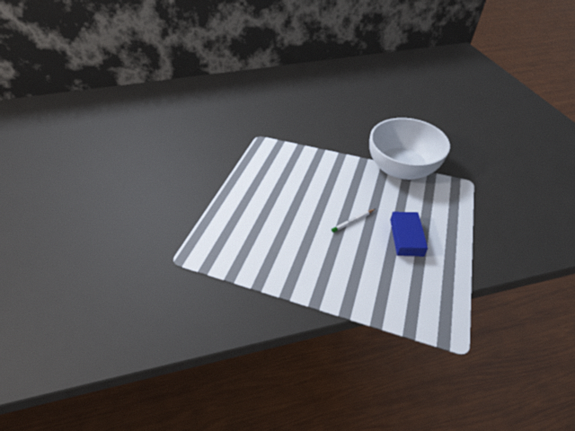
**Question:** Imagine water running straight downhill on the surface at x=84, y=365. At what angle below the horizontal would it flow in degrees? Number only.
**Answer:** 0

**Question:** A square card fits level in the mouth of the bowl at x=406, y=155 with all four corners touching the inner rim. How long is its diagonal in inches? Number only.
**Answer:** 5.6

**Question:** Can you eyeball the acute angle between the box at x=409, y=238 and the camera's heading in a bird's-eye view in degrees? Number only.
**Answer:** 3

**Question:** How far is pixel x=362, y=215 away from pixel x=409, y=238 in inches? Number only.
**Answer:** 3.7

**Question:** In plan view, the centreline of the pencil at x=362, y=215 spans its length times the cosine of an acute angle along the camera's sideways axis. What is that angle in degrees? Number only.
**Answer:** 32

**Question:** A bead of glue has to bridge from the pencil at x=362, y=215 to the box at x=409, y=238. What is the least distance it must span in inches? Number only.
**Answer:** 1.3

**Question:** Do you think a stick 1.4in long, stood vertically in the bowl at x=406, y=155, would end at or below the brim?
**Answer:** Yes

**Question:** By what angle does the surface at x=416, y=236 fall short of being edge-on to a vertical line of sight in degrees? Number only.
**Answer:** 90

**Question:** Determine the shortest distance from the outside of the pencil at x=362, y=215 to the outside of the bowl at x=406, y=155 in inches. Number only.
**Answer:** 3.3

